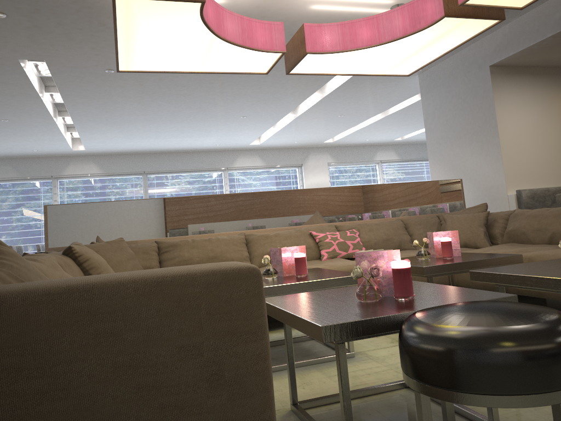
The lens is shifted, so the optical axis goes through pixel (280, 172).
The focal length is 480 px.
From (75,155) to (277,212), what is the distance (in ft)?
22.9

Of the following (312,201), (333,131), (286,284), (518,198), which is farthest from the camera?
(333,131)

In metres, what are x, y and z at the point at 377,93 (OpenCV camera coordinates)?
(1.42, -1.15, 7.06)

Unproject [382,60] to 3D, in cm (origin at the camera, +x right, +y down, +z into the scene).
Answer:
(80, -87, 378)

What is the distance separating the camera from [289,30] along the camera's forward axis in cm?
452

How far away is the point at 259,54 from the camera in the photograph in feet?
11.2

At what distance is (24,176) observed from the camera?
952 centimetres

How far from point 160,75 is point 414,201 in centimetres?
309

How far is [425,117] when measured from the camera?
20.4 ft

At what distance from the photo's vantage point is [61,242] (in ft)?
12.0

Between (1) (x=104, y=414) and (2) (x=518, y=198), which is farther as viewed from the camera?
(2) (x=518, y=198)

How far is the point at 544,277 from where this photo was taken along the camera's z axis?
1.82m

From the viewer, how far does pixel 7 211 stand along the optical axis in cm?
947

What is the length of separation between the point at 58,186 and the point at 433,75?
758 centimetres

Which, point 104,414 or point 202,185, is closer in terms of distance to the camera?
point 104,414

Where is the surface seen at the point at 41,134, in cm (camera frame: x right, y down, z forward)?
(-381, -61, 772)

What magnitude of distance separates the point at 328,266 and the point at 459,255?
2.88ft

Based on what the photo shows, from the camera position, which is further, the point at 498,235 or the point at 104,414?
the point at 498,235

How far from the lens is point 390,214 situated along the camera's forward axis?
4513 millimetres

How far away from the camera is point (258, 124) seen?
8.44 meters

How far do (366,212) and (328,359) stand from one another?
85.8 inches

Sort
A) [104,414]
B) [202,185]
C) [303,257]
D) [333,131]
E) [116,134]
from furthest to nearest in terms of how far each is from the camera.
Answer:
[202,185]
[333,131]
[116,134]
[303,257]
[104,414]

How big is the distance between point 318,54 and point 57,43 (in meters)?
2.45
